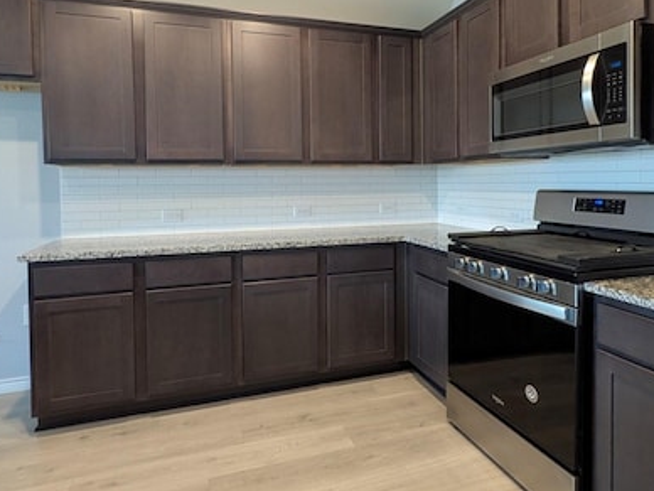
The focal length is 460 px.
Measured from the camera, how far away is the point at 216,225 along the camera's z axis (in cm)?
325

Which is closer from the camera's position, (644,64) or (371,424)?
(644,64)

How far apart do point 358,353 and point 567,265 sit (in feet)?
5.45

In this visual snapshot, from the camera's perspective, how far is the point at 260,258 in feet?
9.09

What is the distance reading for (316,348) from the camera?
9.71 feet

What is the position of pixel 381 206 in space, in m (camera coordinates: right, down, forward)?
(0.44, -0.33, 3.63)

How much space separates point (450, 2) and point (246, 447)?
331cm

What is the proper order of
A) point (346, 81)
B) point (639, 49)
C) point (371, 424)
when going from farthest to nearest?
point (346, 81) > point (371, 424) > point (639, 49)

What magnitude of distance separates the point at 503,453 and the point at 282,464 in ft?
3.26

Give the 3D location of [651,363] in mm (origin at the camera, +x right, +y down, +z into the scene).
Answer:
(1000, 352, 1458)

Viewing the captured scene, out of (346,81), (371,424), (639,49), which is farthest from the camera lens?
(346,81)

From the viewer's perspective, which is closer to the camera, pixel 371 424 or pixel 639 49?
pixel 639 49

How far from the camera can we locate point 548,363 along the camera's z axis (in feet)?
5.94

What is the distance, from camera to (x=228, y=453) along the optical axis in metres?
2.34

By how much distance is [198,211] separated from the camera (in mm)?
3196

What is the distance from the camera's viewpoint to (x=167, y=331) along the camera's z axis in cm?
266

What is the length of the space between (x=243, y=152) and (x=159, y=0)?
3.79 ft

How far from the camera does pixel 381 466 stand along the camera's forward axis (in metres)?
2.22

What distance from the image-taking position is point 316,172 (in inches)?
135

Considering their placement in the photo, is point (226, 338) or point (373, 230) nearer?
point (226, 338)

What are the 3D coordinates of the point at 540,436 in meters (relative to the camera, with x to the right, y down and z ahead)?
(0.84, 0.74, 1.90)

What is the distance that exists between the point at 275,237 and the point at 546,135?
1.70 m

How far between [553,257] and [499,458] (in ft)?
3.26
